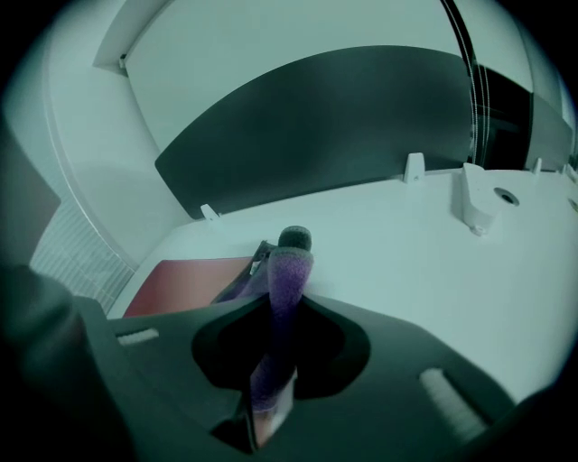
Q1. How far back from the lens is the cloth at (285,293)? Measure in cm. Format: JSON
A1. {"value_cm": 9.0}

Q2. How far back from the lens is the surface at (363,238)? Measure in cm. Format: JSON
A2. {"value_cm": 17.7}

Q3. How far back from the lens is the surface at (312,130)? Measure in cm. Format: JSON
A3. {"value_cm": 20.5}

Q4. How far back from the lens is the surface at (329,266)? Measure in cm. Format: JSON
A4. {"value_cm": 16.6}

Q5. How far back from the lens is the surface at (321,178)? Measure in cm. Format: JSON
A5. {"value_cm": 26.5}

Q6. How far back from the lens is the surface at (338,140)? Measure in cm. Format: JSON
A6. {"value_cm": 20.7}

